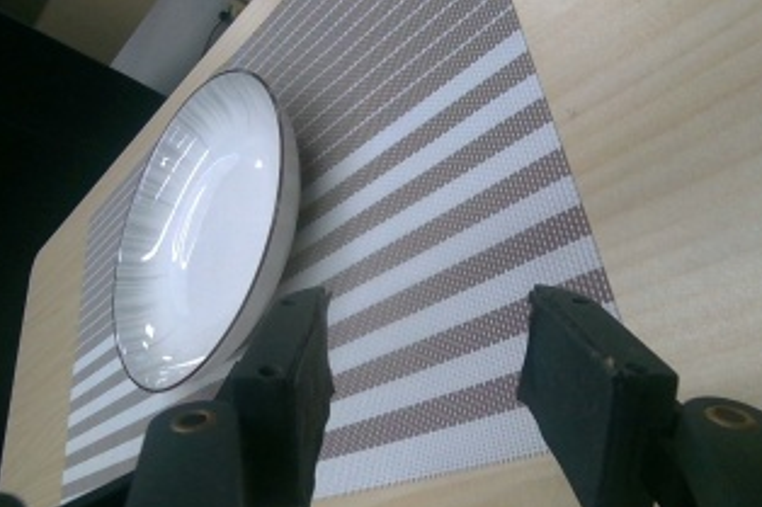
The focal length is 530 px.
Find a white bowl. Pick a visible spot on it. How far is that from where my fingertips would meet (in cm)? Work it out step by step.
Where the fingertips would meet: at (421, 329), depth ≈ 11.2 cm
White bowl: at (214, 204), depth ≈ 33.5 cm
Forward = object depth − fingertip depth = 33.5 − 11.2 = 22.3 cm
Right of the fingertips ≈ -11.3 cm
Down from the fingertips ≈ -6.3 cm
Total distance = √(forward² + right² + down²) = √(22.3² + (-11.3)² + (-6.3)²) = 25.8 cm
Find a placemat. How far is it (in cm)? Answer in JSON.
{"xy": [442, 221], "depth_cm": 20.6}
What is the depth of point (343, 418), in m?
0.223
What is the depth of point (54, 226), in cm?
140.5
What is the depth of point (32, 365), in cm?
54.6
